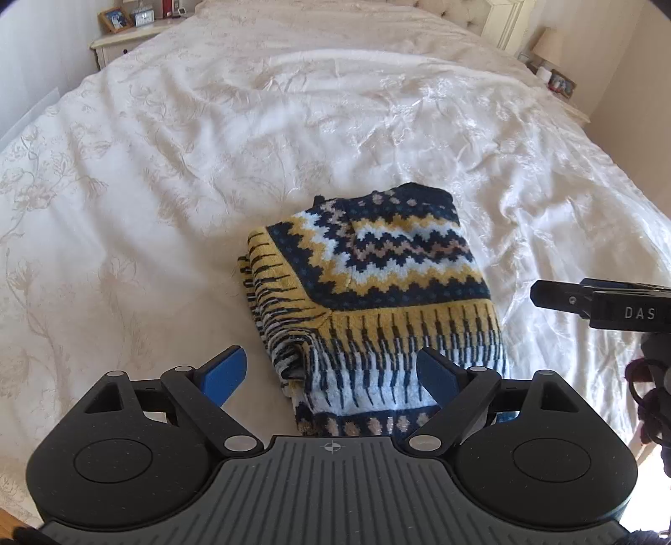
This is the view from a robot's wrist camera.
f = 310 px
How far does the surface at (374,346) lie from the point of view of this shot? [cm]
22.2 centimetres

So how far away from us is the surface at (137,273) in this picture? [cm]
26.5 centimetres

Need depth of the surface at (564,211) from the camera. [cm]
45.2 centimetres

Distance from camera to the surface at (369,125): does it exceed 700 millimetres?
no

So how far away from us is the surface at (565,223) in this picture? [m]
0.433 metres

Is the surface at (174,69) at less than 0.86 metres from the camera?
yes

